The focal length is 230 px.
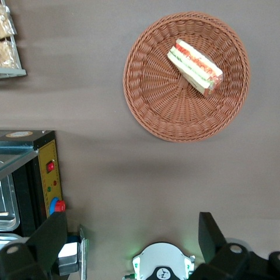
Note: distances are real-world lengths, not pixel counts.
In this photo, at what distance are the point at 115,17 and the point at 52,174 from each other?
0.428 m

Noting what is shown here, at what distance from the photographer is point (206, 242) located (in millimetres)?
124

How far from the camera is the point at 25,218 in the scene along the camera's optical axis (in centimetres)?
57.0

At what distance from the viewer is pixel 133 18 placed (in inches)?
21.61

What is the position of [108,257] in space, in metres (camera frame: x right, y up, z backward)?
(-0.104, -0.385, -0.743)

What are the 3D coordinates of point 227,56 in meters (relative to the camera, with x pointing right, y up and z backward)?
(0.208, 0.200, -0.531)

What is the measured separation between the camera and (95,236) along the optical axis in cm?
72.5

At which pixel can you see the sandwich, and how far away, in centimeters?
(195, 67), 47.2 centimeters

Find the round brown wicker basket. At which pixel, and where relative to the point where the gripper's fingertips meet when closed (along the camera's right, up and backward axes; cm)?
(155, 111), offset (4.5, 12.9, -42.5)

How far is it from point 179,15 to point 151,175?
0.410 meters

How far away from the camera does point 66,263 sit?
0.656m

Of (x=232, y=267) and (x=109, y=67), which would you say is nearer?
(x=232, y=267)

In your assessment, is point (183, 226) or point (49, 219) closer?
point (49, 219)

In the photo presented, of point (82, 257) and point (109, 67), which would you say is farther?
point (82, 257)

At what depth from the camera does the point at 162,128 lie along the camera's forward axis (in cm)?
57.8

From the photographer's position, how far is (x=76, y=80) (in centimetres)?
59.7

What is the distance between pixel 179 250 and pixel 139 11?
0.679m

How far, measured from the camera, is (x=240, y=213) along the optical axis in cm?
66.7

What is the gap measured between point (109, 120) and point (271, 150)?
45.5 cm
